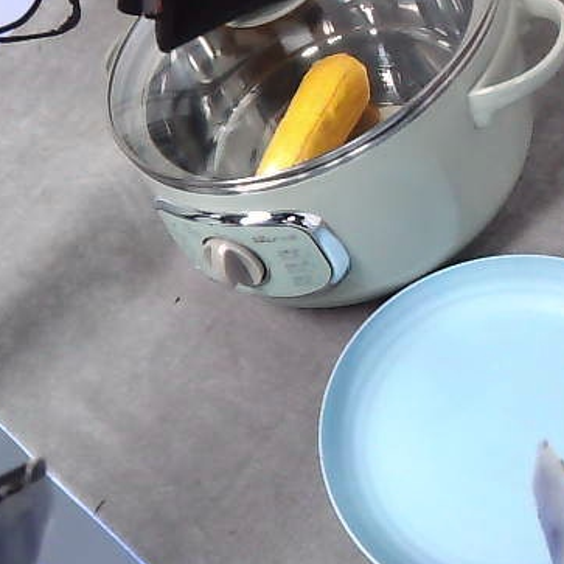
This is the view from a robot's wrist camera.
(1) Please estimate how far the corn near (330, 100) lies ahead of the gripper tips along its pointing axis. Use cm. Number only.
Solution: 36
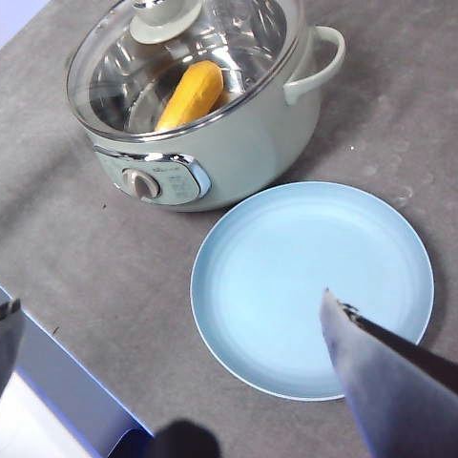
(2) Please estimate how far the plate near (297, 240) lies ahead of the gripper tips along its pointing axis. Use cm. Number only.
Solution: 26
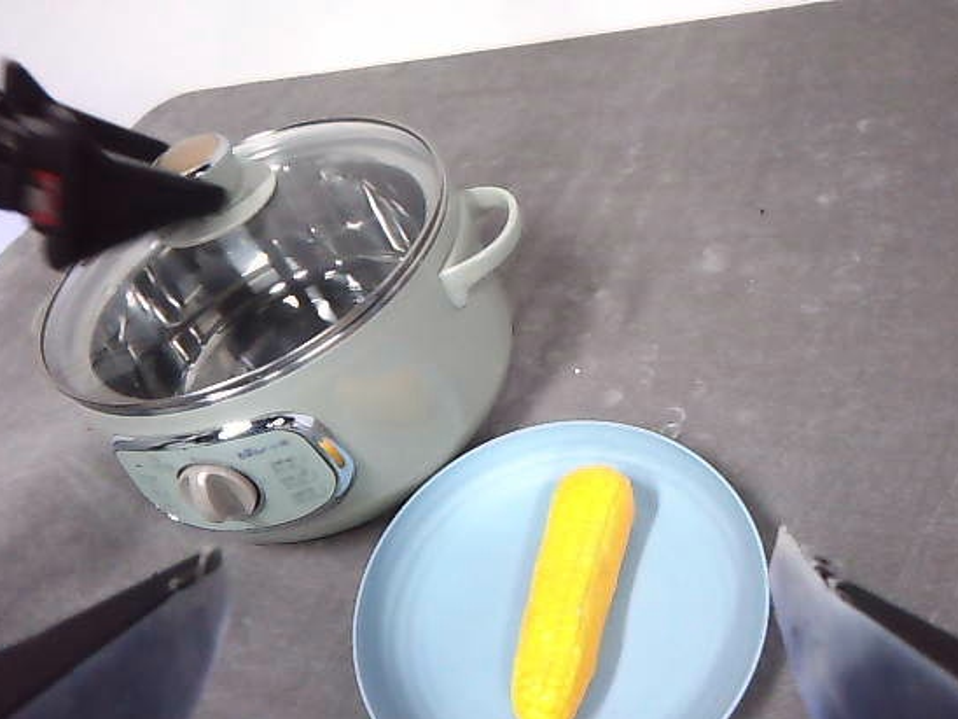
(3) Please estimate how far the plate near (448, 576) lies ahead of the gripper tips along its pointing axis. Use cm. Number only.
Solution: 24
